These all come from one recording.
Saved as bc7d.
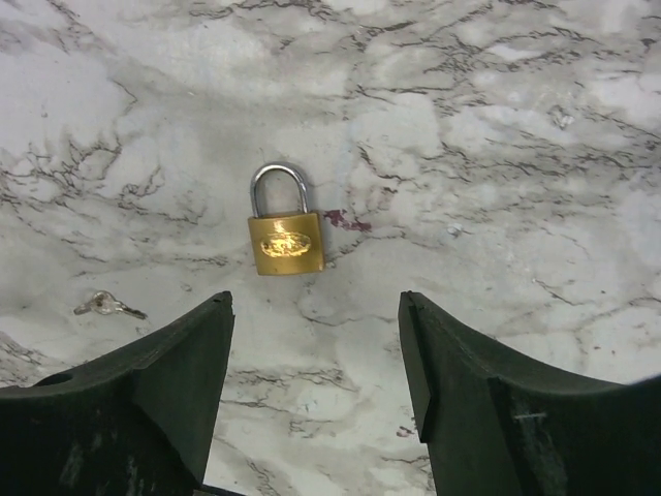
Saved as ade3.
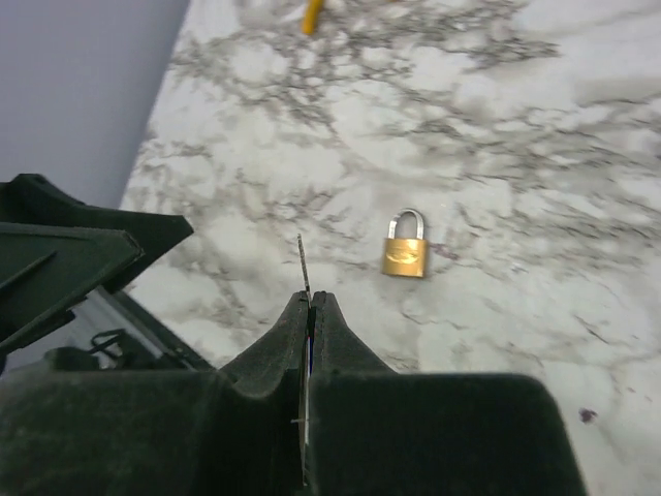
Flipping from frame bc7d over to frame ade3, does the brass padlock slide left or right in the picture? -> right
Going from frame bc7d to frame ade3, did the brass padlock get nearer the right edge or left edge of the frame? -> right edge
